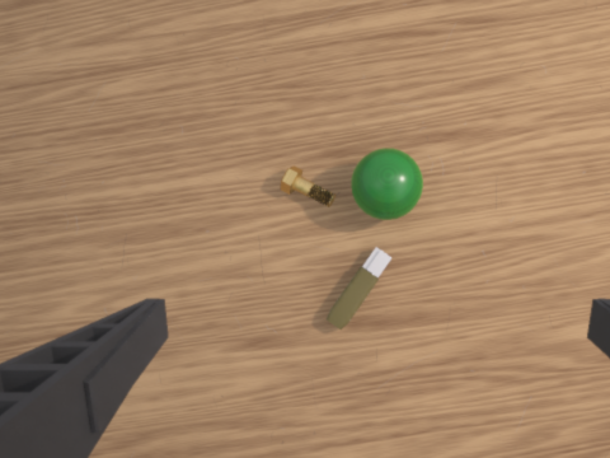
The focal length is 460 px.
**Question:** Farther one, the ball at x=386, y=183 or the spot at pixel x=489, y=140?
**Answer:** spot at pixel x=489, y=140

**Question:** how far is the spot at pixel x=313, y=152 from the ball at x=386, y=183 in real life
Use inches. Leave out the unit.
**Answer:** 2.8

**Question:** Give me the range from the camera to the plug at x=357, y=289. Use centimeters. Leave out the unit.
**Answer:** 27.7

